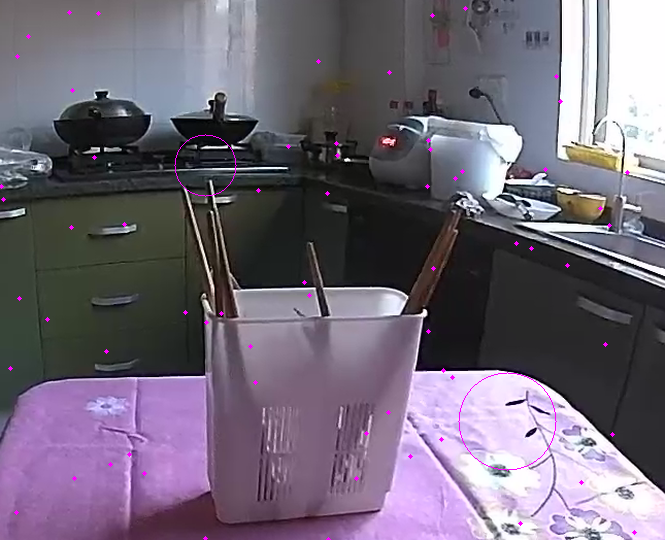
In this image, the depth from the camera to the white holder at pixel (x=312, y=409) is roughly 42 cm.
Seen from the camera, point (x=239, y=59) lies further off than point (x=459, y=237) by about 101 cm.
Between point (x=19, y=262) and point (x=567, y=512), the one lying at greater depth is point (x=19, y=262).
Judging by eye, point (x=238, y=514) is 43 cm from the camera.
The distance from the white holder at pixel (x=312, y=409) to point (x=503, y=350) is 103 cm.
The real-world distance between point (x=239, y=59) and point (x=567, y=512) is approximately 234 cm.
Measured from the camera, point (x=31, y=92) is 210 cm away.
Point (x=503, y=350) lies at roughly 137 cm from the camera.
